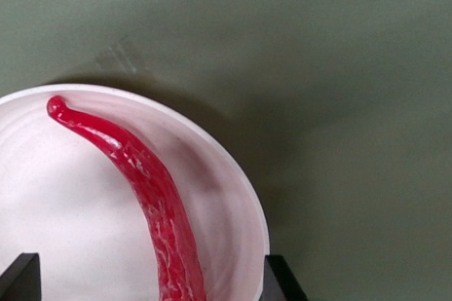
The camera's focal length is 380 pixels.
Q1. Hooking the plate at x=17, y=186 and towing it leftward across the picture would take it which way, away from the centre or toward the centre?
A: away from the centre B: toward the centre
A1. A

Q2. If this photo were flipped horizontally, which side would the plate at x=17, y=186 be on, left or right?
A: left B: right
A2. B

